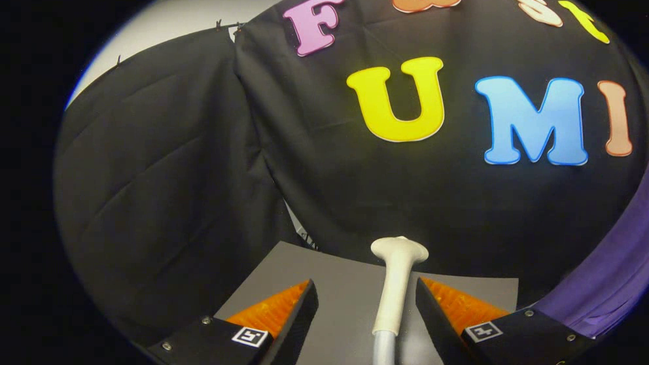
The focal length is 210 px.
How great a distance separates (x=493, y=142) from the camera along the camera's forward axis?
460 millimetres

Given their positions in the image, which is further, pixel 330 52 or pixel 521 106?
pixel 330 52

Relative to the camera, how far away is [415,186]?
66.6 cm

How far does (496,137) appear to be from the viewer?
449 mm

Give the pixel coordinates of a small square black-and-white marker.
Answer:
(250, 336)

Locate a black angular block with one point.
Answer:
[212,348]

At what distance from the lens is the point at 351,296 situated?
32.2 centimetres

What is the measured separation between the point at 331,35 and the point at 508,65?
1.747ft

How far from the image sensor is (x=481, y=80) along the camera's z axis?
15.74 inches

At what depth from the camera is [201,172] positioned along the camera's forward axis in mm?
705

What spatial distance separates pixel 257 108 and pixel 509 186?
0.935 m

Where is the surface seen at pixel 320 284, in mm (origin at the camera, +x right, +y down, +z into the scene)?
(-15, 221, 367)

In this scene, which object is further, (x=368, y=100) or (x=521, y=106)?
(x=368, y=100)

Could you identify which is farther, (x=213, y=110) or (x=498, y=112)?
(x=213, y=110)

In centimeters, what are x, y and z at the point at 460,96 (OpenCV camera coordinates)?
(36.0, -28.3, 45.9)

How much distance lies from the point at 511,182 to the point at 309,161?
710mm

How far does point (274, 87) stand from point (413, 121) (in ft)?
1.640

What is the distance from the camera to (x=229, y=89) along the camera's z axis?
2.345 feet

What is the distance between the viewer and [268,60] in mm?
646
